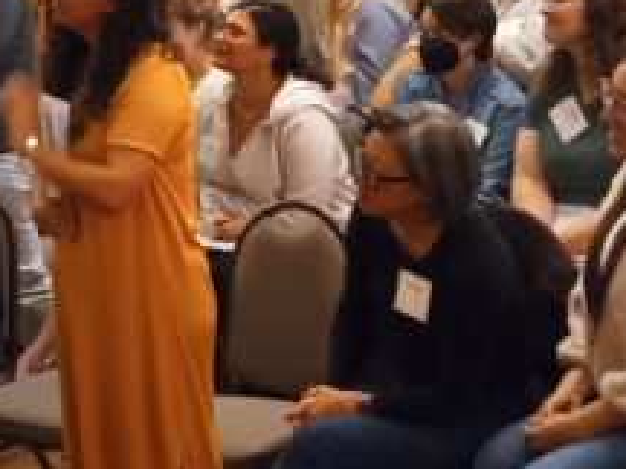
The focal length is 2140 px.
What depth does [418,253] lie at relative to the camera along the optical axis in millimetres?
3826

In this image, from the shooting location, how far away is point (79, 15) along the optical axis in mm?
3942

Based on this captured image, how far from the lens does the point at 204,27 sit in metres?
5.49

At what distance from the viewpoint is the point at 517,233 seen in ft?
13.0

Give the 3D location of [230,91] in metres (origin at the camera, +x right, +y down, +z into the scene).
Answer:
(-0.20, -0.35, 5.21)

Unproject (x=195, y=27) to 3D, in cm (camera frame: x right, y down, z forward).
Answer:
(-30, -53, 544)

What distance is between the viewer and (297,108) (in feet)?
16.4

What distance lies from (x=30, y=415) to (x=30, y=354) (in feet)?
1.28

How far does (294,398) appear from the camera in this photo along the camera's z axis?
4.51 metres

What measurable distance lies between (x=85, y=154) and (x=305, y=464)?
72 cm

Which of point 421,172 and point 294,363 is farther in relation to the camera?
point 294,363

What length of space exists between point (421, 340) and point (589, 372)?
1.06ft

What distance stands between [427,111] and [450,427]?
1.86 feet

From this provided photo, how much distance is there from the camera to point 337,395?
3.91m

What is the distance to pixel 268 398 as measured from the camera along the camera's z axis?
4.52 meters

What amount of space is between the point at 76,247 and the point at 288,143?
40.8 inches

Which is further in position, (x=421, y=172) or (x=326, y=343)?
(x=326, y=343)

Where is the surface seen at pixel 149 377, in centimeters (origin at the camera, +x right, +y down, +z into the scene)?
(-31, 27, 406)

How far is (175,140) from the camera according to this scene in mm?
3994

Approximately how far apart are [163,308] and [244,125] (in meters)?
1.21
